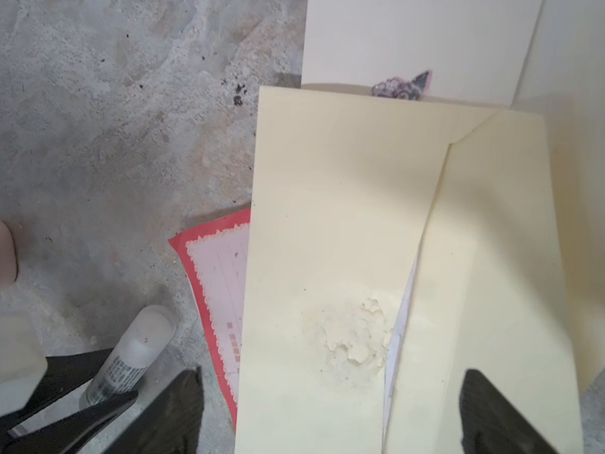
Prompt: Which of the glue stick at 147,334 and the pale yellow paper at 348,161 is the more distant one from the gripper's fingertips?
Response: glue stick

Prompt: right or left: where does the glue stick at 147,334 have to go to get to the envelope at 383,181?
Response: right

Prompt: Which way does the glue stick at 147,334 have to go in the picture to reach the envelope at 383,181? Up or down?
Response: up

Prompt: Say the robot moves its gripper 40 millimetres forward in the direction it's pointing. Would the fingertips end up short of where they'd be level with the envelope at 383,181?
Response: Yes

